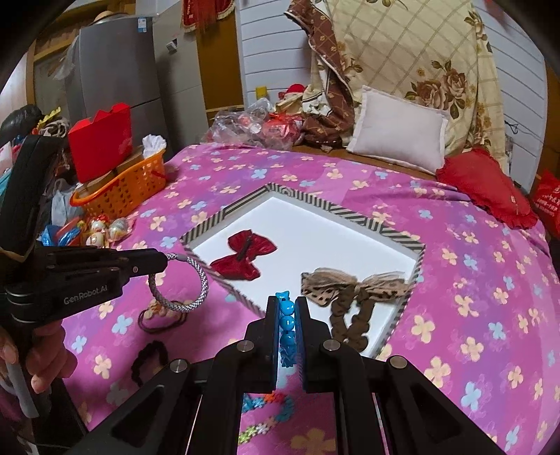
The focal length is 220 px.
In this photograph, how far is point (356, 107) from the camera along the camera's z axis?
78.3 centimetres

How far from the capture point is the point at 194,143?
1460 millimetres

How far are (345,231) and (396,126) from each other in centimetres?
65.6

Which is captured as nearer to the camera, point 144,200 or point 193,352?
point 193,352

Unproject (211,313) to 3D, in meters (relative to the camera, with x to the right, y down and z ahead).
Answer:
(-0.093, 0.086, 0.267)

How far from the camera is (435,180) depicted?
2.021 feet

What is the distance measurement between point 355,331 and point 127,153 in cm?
69.0

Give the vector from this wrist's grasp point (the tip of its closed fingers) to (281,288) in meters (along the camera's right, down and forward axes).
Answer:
(-0.001, 0.017, 0.161)

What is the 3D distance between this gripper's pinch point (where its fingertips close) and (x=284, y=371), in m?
0.125

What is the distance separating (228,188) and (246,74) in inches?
38.90

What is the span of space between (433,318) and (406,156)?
68.1 centimetres

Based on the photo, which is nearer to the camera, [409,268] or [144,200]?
[409,268]

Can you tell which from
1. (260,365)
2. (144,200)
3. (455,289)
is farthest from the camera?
(144,200)

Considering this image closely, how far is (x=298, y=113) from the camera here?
0.865m

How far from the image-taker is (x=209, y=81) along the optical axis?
104.4cm

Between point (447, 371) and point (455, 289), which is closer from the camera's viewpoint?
point (447, 371)

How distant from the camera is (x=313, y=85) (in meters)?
0.812

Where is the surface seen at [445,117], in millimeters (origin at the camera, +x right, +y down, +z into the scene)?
(736, -592, 620)

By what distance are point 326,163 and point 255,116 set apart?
0.515 metres

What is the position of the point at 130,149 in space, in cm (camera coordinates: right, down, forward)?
(-45.1, -29.5, 47.4)

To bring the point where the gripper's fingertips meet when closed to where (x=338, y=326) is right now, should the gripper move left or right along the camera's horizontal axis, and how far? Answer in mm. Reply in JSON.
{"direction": "right", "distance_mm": 63}

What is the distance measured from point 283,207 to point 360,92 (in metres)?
0.792

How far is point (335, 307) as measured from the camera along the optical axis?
0.796 feet

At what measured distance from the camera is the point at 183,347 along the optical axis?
9.11 inches

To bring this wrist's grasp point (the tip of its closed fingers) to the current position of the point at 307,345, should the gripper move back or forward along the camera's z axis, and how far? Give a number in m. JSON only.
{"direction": "back", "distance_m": 0.054}

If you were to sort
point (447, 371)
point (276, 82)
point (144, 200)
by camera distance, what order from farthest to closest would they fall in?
point (276, 82)
point (144, 200)
point (447, 371)

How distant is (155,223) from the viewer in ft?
1.390
